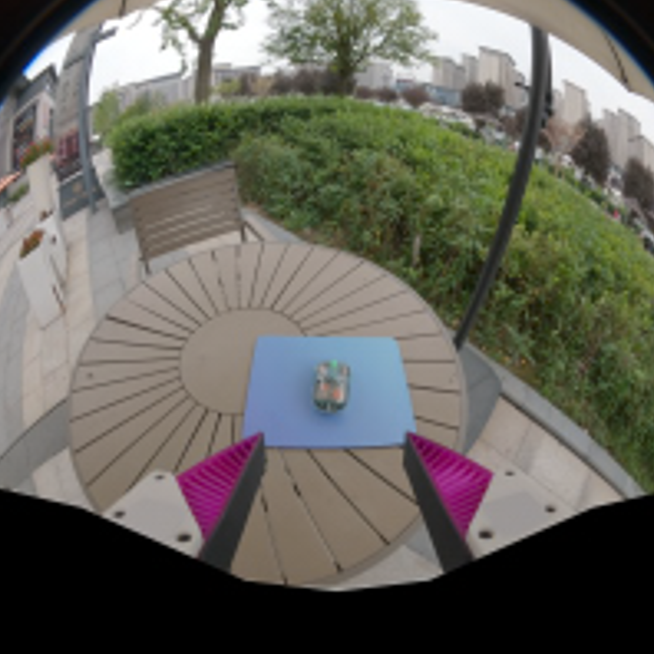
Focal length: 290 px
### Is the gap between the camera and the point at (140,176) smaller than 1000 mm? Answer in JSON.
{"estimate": false}

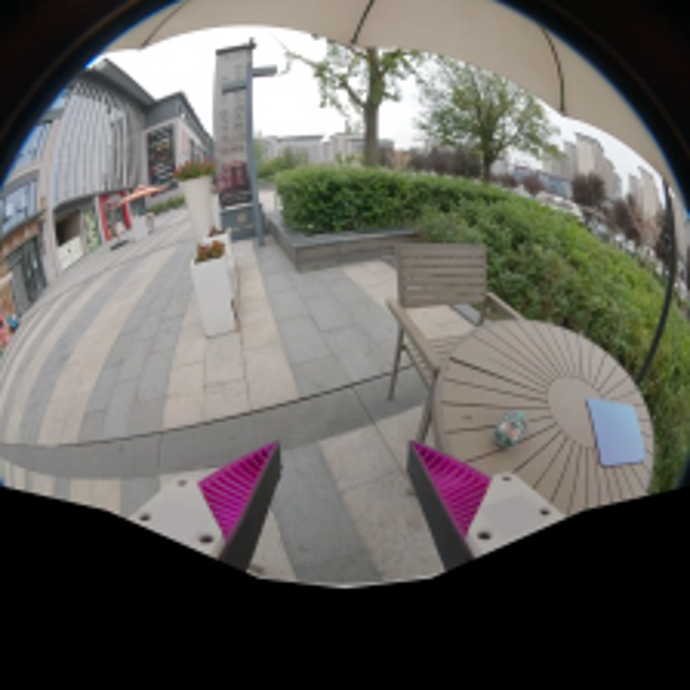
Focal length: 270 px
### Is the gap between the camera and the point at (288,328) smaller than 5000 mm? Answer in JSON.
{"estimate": true}

